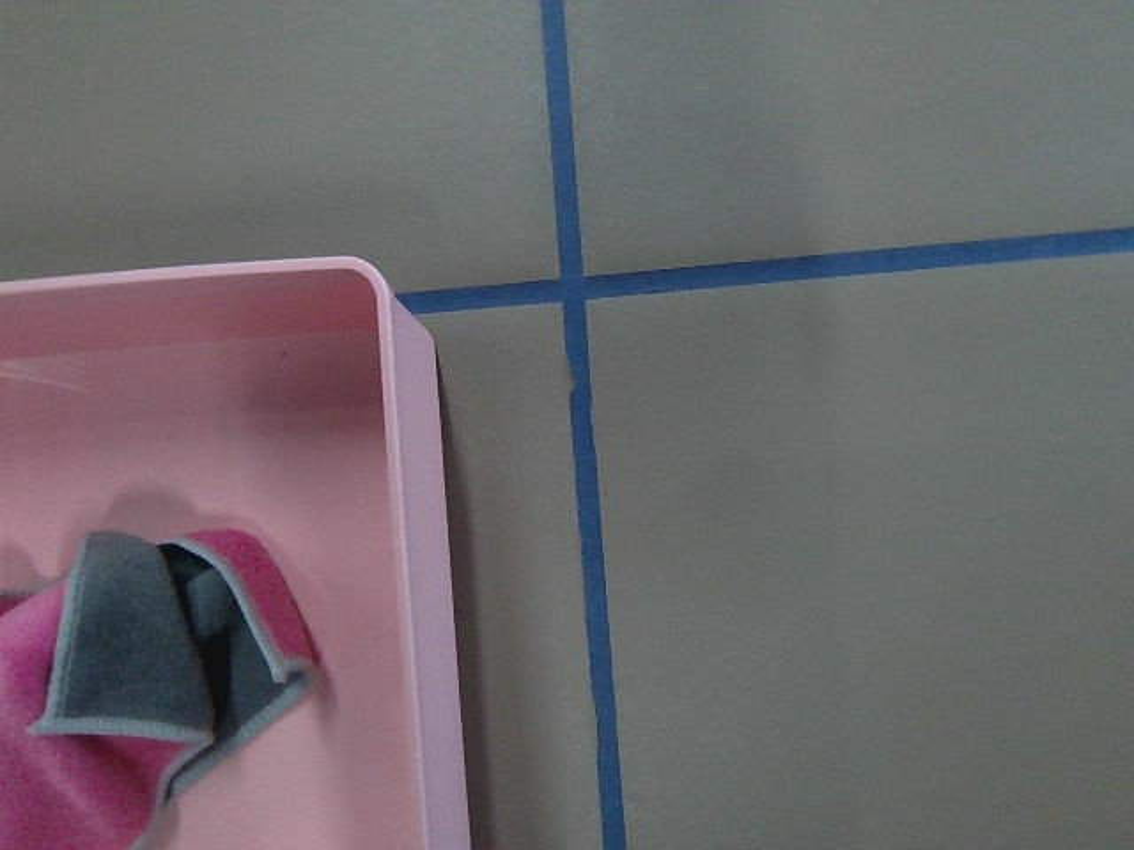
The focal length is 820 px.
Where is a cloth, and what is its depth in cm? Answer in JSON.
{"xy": [144, 664], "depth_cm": 31.4}
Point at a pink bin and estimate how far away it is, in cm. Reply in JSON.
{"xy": [257, 397], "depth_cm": 37.1}
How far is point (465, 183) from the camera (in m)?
0.367
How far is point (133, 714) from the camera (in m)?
0.308
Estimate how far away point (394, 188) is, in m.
0.369
